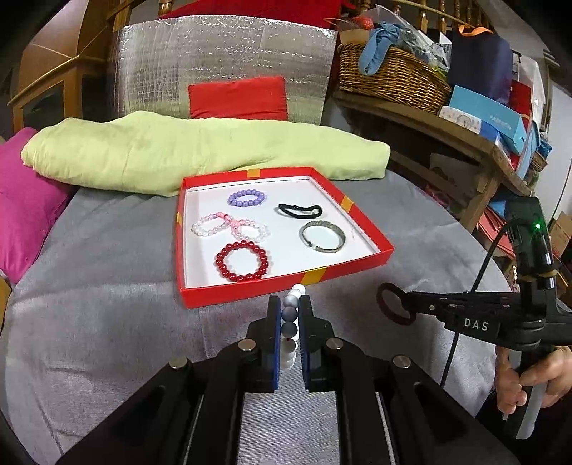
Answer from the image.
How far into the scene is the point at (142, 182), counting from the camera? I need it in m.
0.32 m.
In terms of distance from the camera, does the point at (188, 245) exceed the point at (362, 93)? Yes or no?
No.
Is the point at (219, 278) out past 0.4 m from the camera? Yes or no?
No.
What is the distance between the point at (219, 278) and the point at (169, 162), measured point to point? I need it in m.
0.25 m.
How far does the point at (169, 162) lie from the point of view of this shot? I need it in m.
0.33 m.
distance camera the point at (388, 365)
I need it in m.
0.07 m.
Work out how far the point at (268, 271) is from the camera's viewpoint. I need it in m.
0.25 m.
